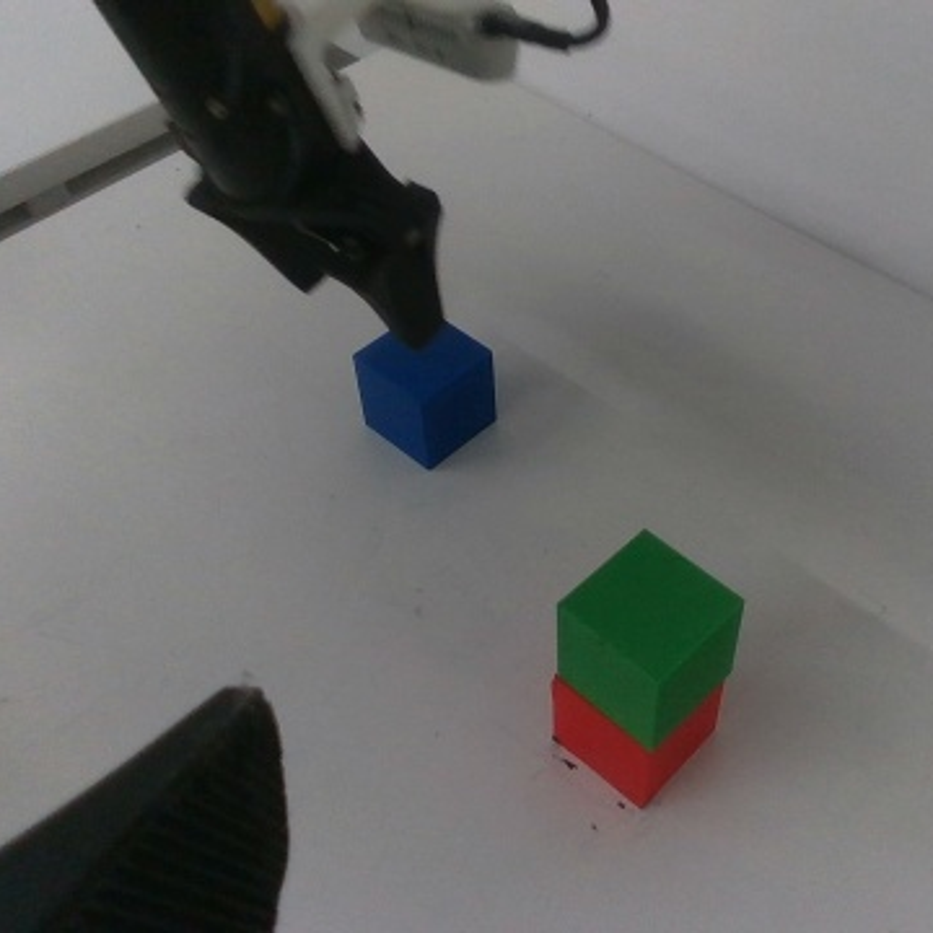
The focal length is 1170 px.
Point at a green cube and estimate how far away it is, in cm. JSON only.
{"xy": [651, 625], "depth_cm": 42.1}
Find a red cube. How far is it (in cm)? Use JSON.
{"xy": [625, 747], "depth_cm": 45.9}
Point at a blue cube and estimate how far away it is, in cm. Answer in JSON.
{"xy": [426, 392], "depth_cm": 56.0}
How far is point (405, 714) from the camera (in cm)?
50.6
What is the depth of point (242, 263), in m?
0.687
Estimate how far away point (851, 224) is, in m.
0.698
